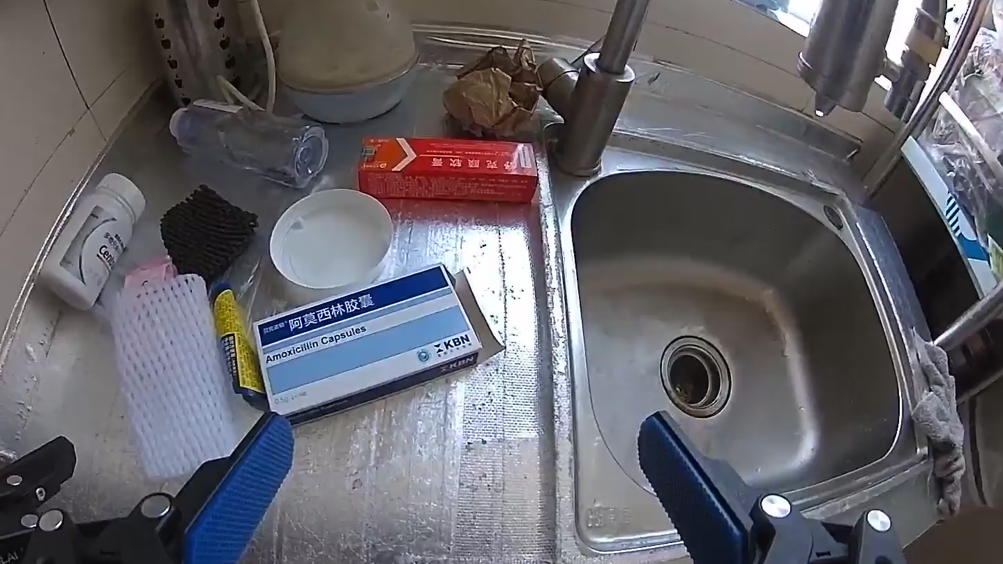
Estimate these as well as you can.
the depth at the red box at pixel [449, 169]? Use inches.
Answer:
12.3in
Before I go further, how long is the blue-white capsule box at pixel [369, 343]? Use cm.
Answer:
13.7cm
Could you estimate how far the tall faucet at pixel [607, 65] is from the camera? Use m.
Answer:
0.293m
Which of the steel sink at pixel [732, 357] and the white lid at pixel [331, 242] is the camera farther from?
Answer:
the steel sink
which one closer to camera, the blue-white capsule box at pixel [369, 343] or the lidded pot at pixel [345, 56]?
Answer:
the blue-white capsule box
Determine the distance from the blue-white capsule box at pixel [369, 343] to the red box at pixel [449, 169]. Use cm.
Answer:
14.8cm
